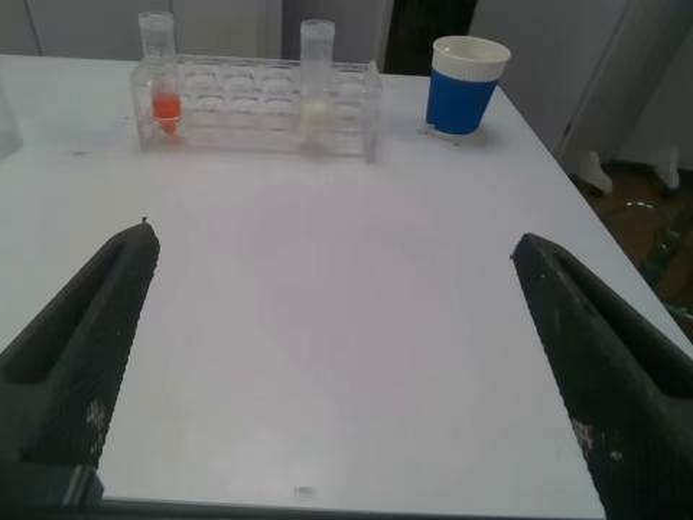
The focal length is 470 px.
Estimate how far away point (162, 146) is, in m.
0.48
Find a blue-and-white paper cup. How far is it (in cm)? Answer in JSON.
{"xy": [468, 58], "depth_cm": 50.6}
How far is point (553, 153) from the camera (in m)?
1.61
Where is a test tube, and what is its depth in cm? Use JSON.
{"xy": [158, 22], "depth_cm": 43.1}
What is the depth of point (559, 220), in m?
0.42
